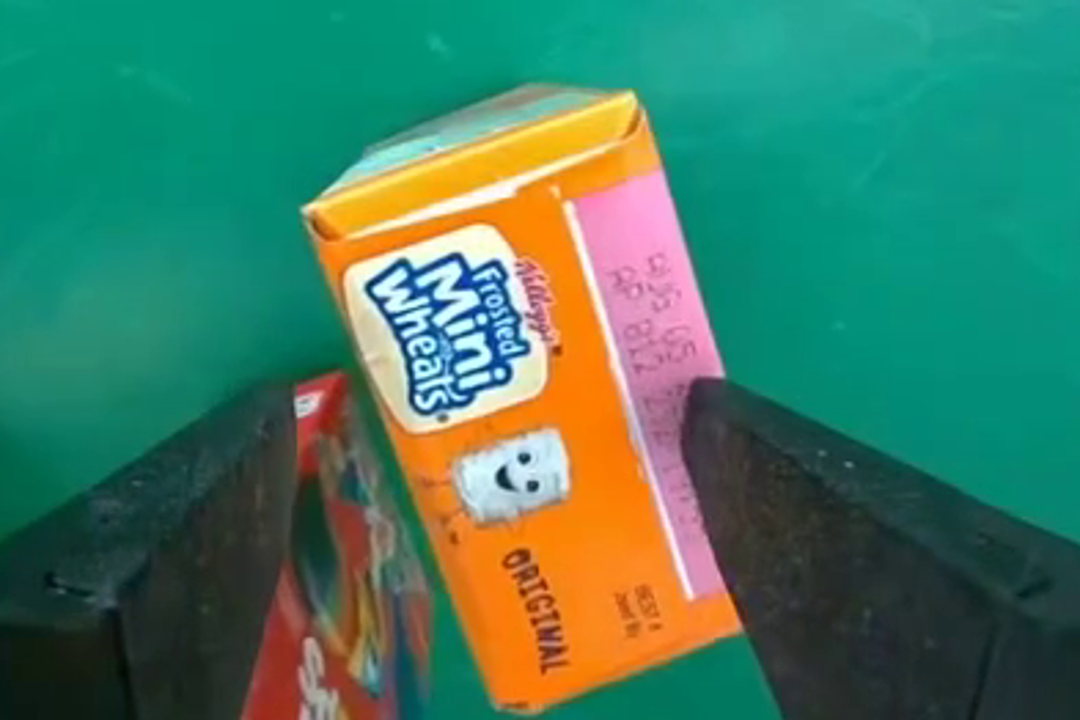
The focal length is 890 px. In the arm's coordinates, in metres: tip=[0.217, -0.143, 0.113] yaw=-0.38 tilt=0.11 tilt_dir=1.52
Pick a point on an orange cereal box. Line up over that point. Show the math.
Orange cereal box: pixel (496, 320)
Going straight down, the gripper lands at: (497, 416)
Offset right in the image ≈ -0.001 m
Offset up in the image ≈ 0.014 m
Image right, in the arm's axes = (cos(yaw), sin(yaw)) = (cos(-0.38), sin(-0.38)) = (0.929, -0.371)
Image up, in the arm's axes = (-sin(yaw), cos(yaw)) = (0.371, 0.929)
Move = offset right × image right + offset up × image up = -0.001 × (0.929, -0.371) + 0.014 × (0.371, 0.929) = (0.004, 0.013) m
Goal = tip + move = (0.217, -0.143) + (0.004, 0.013) = (0.221, -0.130) m
Length of the move = √(0.004² + 0.013²) = 0.014 m
Lined up before the move (within 0.02 m)? 0.014 < 0.02, so yes
